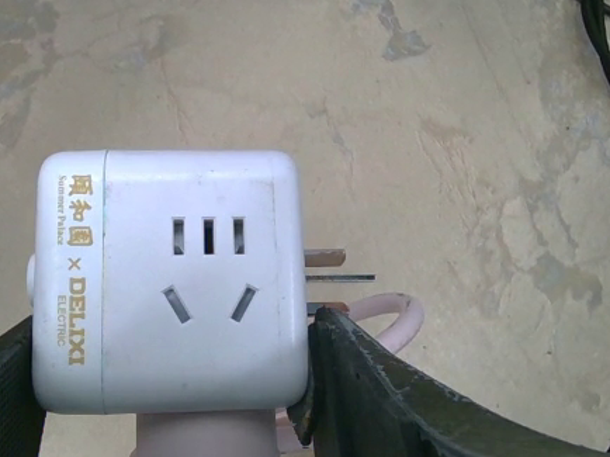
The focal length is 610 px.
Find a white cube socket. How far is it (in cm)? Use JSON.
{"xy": [166, 269], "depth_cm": 12.2}
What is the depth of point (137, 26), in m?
0.36
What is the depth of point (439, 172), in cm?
36.7
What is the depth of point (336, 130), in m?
0.36
